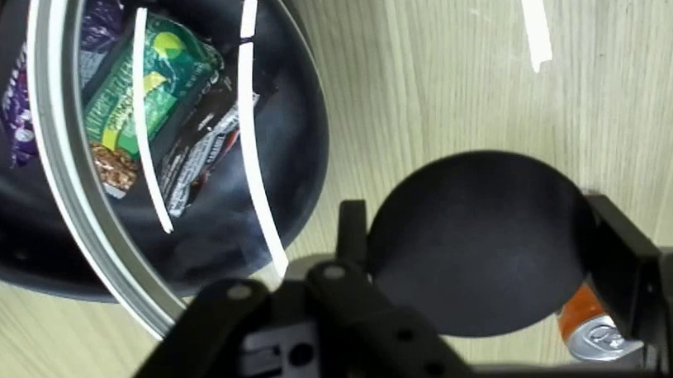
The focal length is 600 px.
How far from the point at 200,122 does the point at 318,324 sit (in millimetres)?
249

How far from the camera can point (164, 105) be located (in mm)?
341

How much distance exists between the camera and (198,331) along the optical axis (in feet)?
0.34

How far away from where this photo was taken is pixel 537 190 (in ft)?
0.48

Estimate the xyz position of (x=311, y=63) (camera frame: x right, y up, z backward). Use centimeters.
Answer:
(-1.1, 5.9, -28.1)

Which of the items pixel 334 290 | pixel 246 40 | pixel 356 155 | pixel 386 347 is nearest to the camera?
pixel 386 347

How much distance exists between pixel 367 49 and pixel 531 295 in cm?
21.9

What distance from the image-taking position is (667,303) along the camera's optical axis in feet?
0.33

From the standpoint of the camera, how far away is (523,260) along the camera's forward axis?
0.15 meters

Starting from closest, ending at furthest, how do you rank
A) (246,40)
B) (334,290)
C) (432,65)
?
1. (334,290)
2. (246,40)
3. (432,65)

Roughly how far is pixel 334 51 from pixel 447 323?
8.74 inches

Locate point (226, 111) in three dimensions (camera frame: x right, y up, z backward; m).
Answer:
(-0.061, 0.043, -0.337)

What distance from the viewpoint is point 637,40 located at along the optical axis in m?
0.33

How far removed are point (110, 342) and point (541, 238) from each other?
480 mm

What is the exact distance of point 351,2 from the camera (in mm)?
325

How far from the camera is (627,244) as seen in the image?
13.3cm

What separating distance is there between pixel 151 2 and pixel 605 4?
24.6 centimetres

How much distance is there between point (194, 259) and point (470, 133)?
20.0cm

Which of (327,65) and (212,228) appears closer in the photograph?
(327,65)

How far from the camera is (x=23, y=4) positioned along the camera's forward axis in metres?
0.33

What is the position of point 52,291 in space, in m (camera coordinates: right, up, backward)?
(-0.183, -0.066, -0.400)

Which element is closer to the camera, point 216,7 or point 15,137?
point 216,7
